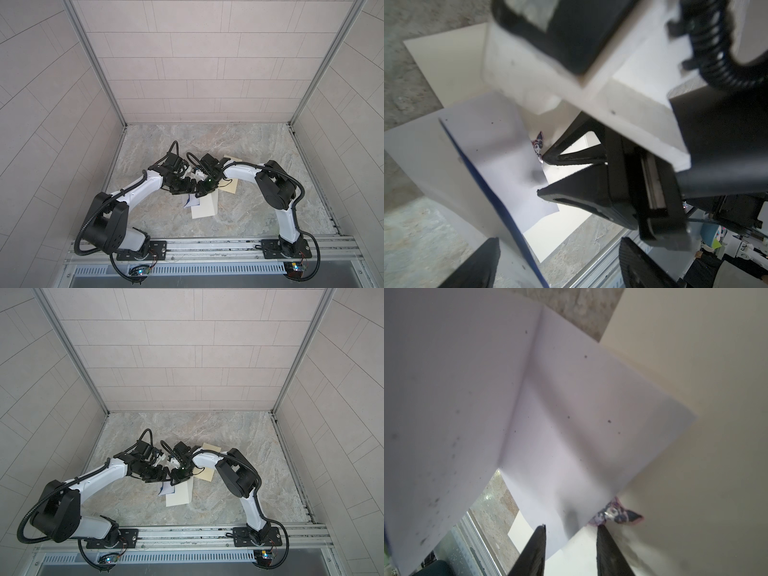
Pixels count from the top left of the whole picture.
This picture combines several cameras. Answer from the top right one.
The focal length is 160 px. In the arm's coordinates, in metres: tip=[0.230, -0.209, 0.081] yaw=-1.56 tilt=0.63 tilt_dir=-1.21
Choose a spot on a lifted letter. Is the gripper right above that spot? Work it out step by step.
Lifted letter: pixel (487, 149)
Going straight down, the gripper lands at: (515, 192)
Error right in the picture: about -0.020 m
Error up in the picture: about 0.042 m
Picture right, in the arm's axes = (cos(yaw), sin(yaw)) = (cos(-1.56), sin(-1.56)) = (0.011, -1.000)
Picture up, in the arm's axes = (-sin(yaw), cos(yaw)) = (1.000, 0.011)
Move = error right * picture right + error up * picture up = -0.020 * (0.011, -1.000) + 0.042 * (1.000, 0.011) = (0.042, 0.020) m
Target = tip + move = (0.230, -0.209) + (0.042, 0.020) = (0.272, -0.189) m
Length of the move = sqrt(0.042^2 + 0.020^2) = 0.047 m
Lined up (within 0.02 m)? 0.047 >= 0.02, so no
